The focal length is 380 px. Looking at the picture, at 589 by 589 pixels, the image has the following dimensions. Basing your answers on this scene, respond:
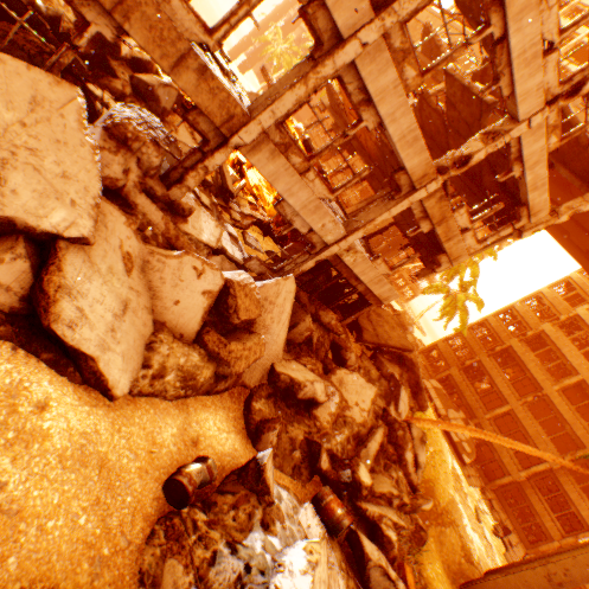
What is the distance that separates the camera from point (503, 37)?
8.40 metres

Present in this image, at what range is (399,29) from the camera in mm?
7511

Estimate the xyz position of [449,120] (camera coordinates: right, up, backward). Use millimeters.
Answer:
(6431, 7293, -15899)

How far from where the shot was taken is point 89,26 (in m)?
5.97

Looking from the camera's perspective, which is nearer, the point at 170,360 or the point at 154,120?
the point at 170,360

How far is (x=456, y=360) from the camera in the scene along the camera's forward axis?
4375 centimetres

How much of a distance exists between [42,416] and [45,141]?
13.1 ft

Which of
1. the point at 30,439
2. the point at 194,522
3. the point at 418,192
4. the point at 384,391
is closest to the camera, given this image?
the point at 30,439

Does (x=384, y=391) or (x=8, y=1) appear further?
(x=384, y=391)

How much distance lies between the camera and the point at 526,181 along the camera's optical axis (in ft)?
40.4

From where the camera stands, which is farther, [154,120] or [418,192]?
[418,192]

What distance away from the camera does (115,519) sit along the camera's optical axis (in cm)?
548

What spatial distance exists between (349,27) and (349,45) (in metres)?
0.29

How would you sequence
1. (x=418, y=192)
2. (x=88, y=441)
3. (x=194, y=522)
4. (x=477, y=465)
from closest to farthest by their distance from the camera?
1. (x=88, y=441)
2. (x=194, y=522)
3. (x=418, y=192)
4. (x=477, y=465)

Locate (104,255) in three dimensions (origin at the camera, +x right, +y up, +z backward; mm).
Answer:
(-3345, 695, -6474)

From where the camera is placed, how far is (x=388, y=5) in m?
6.99

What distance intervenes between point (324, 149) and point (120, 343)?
254 inches

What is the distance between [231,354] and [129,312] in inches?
99.7

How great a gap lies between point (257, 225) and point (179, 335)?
8.39 m

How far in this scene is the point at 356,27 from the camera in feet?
23.5

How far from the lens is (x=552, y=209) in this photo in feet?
50.3

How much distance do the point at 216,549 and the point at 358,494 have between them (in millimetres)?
4449

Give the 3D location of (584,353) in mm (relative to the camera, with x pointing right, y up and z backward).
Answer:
(30781, -6203, -42418)
